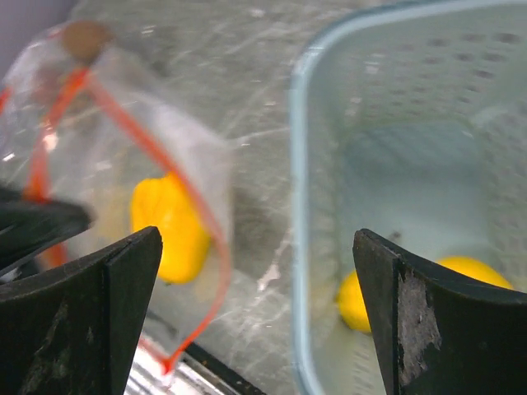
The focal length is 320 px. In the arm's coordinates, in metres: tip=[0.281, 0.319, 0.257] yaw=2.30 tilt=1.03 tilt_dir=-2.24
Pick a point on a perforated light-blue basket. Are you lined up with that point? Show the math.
Perforated light-blue basket: at (300, 164)
Where the gripper would land if lowered vertically: (297, 232)
Error right in the image: about 0.004 m
Error up in the image: about 0.046 m
Image right, in the arm's axes = (cos(yaw), sin(yaw)) = (cos(2.30), sin(2.30)) = (-0.666, 0.746)
Image up, in the arm's axes = (-sin(yaw), cos(yaw)) = (-0.746, -0.666)
Move = error right * image right + error up * image up = 0.004 * (-0.666, 0.746) + 0.046 * (-0.746, -0.666) = (-0.037, -0.028) m
Goal = tip + move = (0.281, 0.319) + (-0.037, -0.028) = (0.244, 0.291) m
Length of the move = sqrt((-0.037)^2 + (-0.028)^2) = 0.046 m
Lined up (within 0.02 m)? 0.046 >= 0.02, so no
